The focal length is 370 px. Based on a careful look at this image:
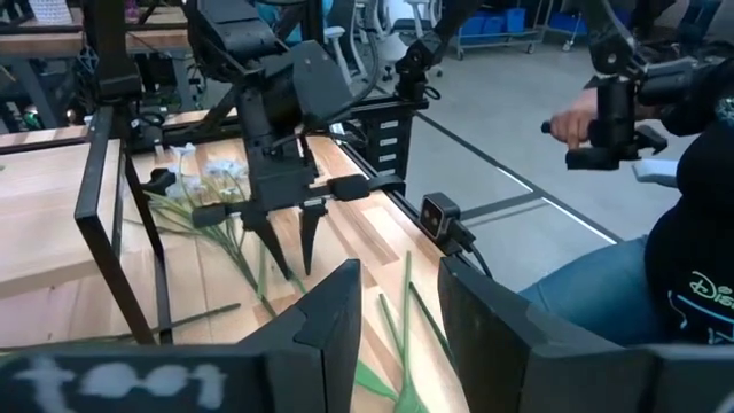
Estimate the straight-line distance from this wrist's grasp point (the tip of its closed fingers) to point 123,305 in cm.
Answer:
22.5

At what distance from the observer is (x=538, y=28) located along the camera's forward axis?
5.160 m

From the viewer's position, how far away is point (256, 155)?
14.10 inches

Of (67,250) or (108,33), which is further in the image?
(108,33)

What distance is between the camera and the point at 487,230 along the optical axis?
1.896 meters

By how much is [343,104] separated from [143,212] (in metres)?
0.269

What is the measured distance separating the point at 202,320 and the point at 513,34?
558.0 centimetres

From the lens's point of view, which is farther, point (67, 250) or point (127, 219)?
point (127, 219)

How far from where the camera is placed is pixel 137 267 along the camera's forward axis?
0.425 metres

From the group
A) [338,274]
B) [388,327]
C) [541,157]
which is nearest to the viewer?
[338,274]

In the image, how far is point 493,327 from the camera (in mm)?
70

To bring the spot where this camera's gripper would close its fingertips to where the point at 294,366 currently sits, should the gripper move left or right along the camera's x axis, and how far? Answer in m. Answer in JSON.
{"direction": "left", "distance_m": 0.019}

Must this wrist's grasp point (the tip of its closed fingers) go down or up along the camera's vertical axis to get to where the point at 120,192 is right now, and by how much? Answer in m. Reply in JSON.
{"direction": "up", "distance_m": 0.033}

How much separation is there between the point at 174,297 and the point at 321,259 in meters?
0.162

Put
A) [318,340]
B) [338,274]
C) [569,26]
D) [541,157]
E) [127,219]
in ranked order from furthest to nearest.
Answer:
[569,26] > [541,157] > [127,219] > [338,274] > [318,340]

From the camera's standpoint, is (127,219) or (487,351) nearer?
(487,351)

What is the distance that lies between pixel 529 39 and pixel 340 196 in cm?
581.3

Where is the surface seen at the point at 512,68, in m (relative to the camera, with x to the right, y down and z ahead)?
(1.780, -1.765, 4.600)

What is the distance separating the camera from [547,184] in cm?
231.5

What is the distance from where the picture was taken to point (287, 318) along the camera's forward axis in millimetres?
69

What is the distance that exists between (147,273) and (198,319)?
102 millimetres

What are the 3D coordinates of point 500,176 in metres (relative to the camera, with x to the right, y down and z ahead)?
(0.845, -0.218, 2.385)

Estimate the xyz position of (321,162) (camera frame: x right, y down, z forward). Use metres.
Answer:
(-0.084, -0.084, 0.656)

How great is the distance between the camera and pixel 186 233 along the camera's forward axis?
0.479 m

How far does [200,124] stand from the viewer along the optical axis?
699 mm

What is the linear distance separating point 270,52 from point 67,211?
22.5 centimetres

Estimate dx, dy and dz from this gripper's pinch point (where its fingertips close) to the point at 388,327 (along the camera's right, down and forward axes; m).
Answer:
(0.009, 0.097, 0.257)
